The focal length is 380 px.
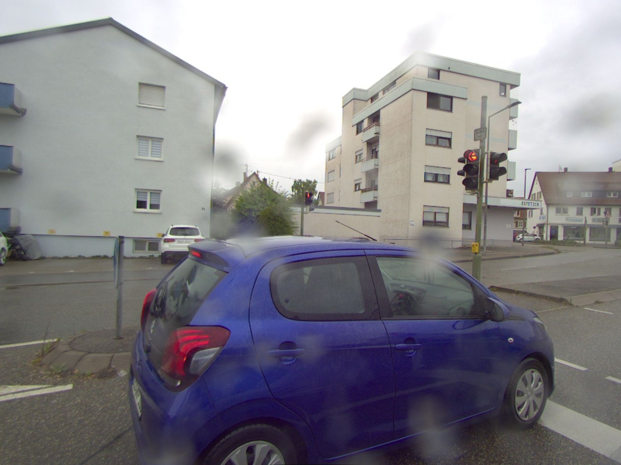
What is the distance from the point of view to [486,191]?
3381cm

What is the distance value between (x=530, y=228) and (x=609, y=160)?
23452 millimetres

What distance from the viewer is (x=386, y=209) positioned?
32064mm

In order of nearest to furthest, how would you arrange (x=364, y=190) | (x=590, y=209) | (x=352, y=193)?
(x=364, y=190) → (x=352, y=193) → (x=590, y=209)

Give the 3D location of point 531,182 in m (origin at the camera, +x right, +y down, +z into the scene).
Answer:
(43.09, -9.37, 73.95)

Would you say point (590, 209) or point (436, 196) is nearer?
point (436, 196)

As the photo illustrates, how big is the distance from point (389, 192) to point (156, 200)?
18715mm

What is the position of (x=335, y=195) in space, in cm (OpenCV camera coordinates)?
(313, -450, 4822)

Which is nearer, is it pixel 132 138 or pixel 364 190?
pixel 132 138

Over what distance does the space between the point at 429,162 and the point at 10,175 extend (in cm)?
2628

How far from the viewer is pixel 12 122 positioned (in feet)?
58.7

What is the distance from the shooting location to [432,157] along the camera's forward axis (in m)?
29.9

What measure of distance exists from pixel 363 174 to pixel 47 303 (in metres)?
26.6

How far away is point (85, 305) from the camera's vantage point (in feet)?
62.1

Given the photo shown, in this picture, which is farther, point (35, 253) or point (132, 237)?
point (132, 237)

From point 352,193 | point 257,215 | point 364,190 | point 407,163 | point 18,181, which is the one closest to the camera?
point 257,215

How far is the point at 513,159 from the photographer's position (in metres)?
34.9

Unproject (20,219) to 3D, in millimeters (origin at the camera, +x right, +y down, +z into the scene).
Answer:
(-13565, -573, 18095)

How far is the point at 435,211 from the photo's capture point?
1190 inches

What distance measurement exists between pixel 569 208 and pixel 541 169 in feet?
30.7

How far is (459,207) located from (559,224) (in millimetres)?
48348

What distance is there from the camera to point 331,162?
1952 inches

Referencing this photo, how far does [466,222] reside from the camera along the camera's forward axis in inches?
1312
